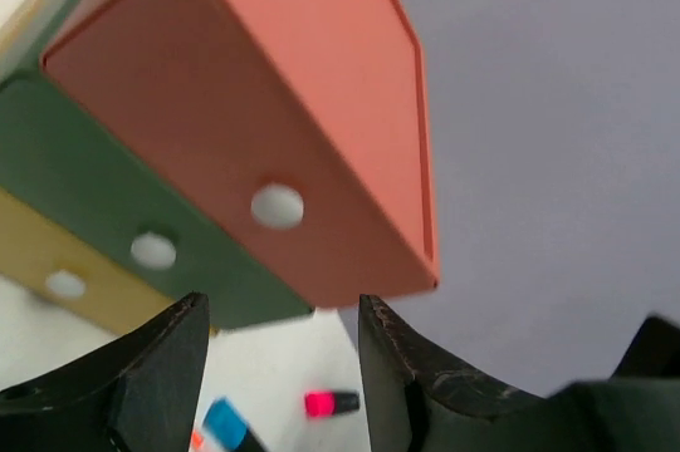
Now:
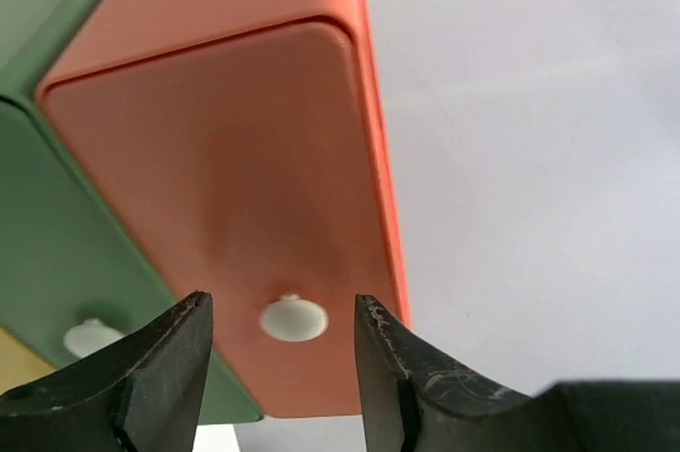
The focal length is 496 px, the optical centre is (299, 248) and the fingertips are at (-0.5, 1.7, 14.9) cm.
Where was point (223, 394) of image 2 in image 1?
[266, 290]
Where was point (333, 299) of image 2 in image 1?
[302, 182]
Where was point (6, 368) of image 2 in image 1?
[109, 283]
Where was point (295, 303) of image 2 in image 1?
[272, 191]
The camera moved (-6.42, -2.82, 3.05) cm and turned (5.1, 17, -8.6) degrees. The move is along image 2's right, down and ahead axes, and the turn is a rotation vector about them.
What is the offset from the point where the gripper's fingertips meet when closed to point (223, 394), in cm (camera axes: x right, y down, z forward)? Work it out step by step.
Match in image 1: (266, 290)
Lens distortion: small
Corrected for the turn = (266, 290) rotated by (-5.1, -17, 8.6) degrees = (100, 322)
Disparity in x = 100 - 223 = -123 px
Pixels from centre = 100 - 299 = -199 px
Depth = (focal length * move right - pixels from centre * move ahead) / disparity = (496 * (-6.42) - (-199) * 3.05) / (-123) = (-3184.32 - (-606.95)) / (-123) = -2577.37 / (-123) = 21.0 cm
Right of the camera = (x - centre x) * depth / focal length = (223 - 299) * 21.0 / 496 = -3.2 cm
Down from the camera = (y - centre y) * depth / focal length = (394 - 248) * 21.0 / 496 = 6.2 cm
From the fingertips = (right, down, depth) - fingertips = (-3.2, 6.2, 21.0) - (-0.5, 1.7, 14.9) = (-2.7, 4.5, 6.1) cm
Between the fingers? no
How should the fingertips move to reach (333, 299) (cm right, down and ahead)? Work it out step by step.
Match in image 1: (302, 182)
Lens distortion: small
Corrected for the turn = (302, 182) rotated by (-5.1, -17, 8.6) degrees = (159, 215)
Disparity in x = 159 - 333 = -174 px
Pixels from centre = 159 - 299 = -140 px
Depth = (focal length * move right - pixels from centre * move ahead) / disparity = (496 * (-6.42) - (-140) * 3.05) / (-174) = (-3184.32 - (-427)) / (-174) = -2757.32 / (-174) = 15.8 cm
Right of the camera = (x - centre x) * depth / focal length = (333 - 299) * 15.8 / 496 = 1.1 cm
Down from the camera = (y - centre y) * depth / focal length = (299 - 248) * 15.8 / 496 = 1.6 cm
From the fingertips = (right, down, depth) - fingertips = (1.1, 1.6, 15.8) - (-0.5, 1.7, 14.9) = (1.6, -0.1, 0.9) cm
Between the fingers? maybe
